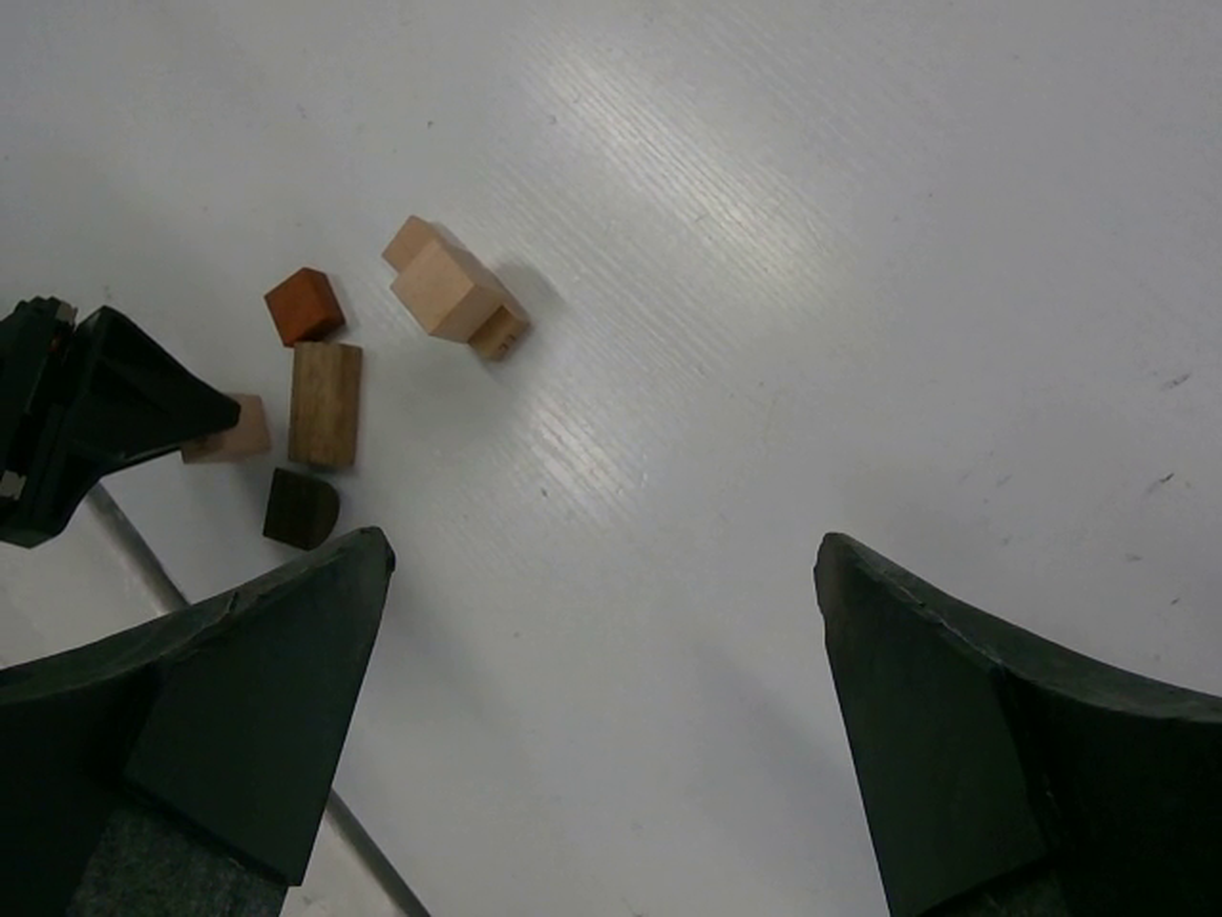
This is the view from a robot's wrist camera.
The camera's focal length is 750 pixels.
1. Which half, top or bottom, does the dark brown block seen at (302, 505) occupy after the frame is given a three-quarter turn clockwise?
bottom
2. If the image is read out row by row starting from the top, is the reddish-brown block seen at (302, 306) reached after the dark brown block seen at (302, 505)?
no
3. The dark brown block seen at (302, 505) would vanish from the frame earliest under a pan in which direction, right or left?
right
